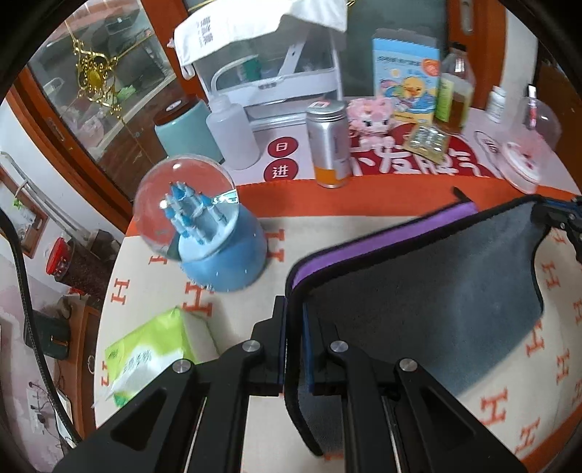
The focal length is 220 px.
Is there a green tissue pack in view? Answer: Yes
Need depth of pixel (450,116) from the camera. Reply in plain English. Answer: 28.5 cm from the camera.
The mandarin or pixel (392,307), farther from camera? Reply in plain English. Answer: No mandarin in view, so I can't say.
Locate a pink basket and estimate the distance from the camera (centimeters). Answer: I don't see the pink basket anywhere in the frame.
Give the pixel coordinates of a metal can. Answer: (329,142)
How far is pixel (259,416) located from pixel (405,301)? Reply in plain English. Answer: That's roughly 17.7 cm.
